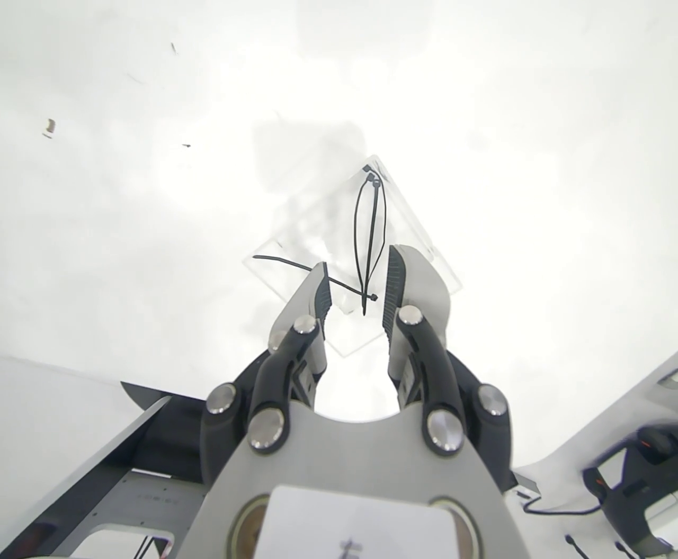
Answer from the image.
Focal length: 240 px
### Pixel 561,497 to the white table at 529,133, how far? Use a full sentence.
The straight-line distance between pixel 561,497 and the white table at 529,133 is 2.65 meters.

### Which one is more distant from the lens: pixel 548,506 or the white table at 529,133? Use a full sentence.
Depth comparison of pixel 548,506 and the white table at 529,133: the farther is pixel 548,506.

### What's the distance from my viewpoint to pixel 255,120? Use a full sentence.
The distance between the lens and pixel 255,120 is 0.14 meters.

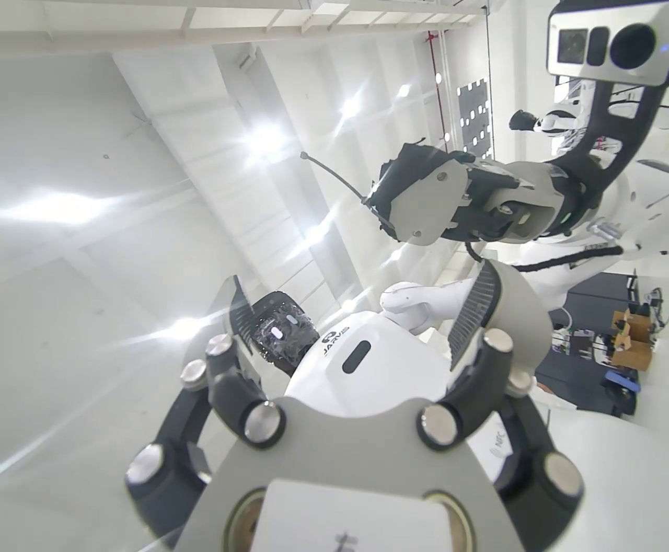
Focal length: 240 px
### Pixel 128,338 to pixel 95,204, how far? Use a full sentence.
The straight-line distance between pixel 128,338 and pixel 95,204 is 1.28 meters.

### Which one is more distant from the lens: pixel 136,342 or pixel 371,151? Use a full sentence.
Depth comparison of pixel 136,342 and pixel 371,151: the farther is pixel 371,151.

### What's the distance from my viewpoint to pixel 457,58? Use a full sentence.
The distance between the lens and pixel 457,58 is 5.55 meters.

